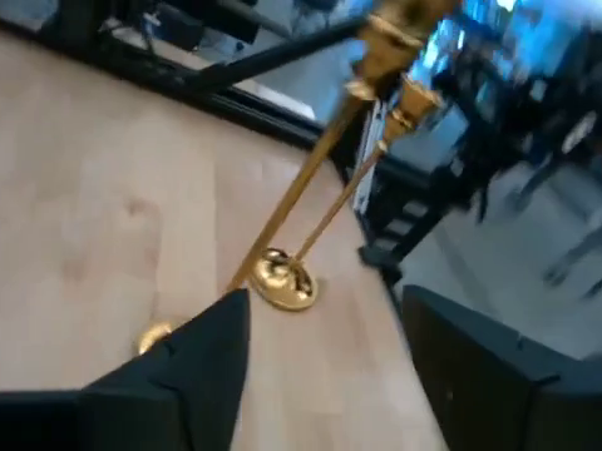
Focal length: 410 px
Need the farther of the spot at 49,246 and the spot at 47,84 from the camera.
The spot at 47,84.
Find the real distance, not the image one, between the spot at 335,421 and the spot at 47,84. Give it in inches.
16.4 in.
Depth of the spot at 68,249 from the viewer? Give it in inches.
10.8 in.
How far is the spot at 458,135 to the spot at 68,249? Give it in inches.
24.0 in.
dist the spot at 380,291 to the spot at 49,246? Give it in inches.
11.8 in.
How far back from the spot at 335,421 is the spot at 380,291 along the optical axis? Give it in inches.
5.5 in.
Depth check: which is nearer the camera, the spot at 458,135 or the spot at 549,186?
The spot at 458,135.
